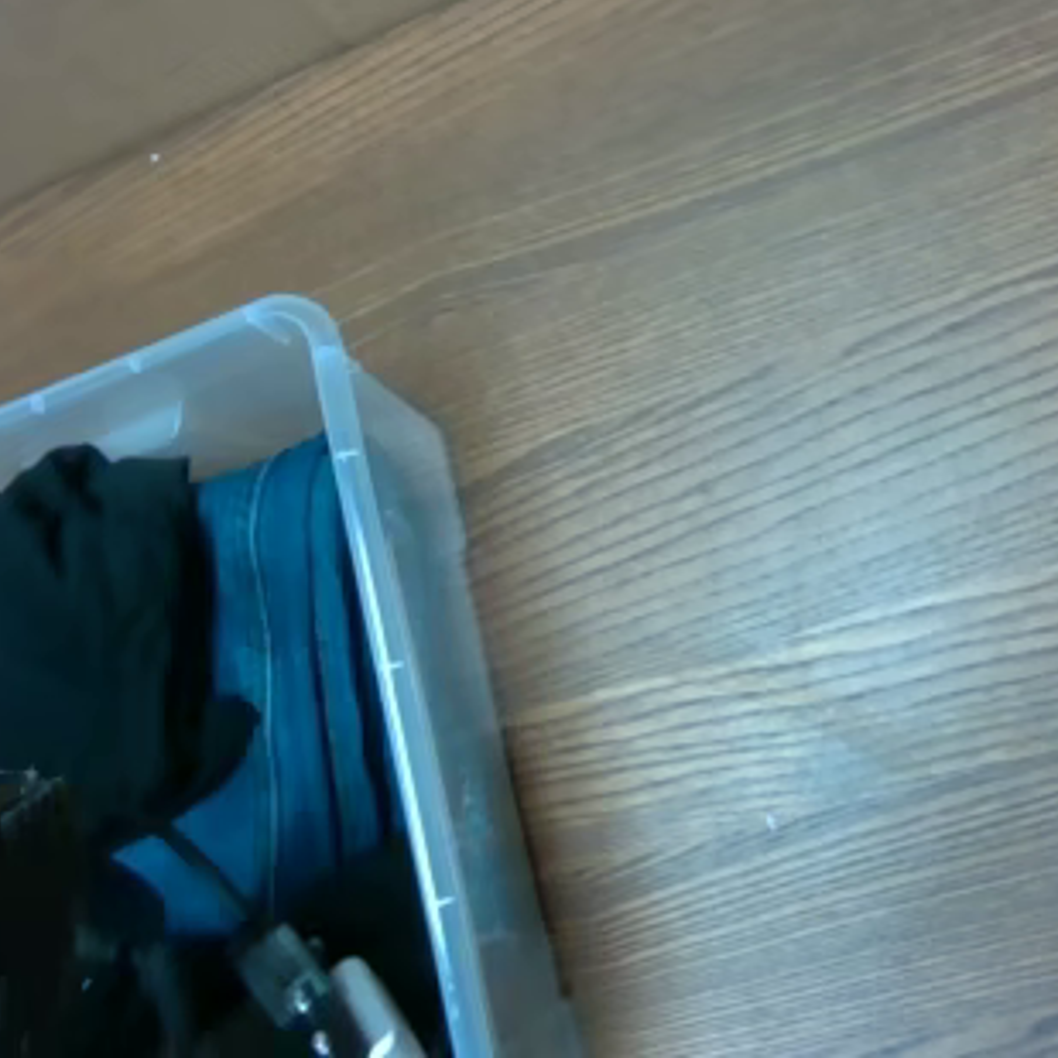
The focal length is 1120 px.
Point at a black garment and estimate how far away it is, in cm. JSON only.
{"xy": [66, 576], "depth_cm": 46.1}
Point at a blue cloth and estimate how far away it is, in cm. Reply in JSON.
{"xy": [303, 813], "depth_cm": 45.6}
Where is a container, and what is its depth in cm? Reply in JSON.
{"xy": [248, 385], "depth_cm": 47.1}
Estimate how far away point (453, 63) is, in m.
0.60
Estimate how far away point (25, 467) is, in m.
0.50
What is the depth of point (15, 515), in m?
0.47
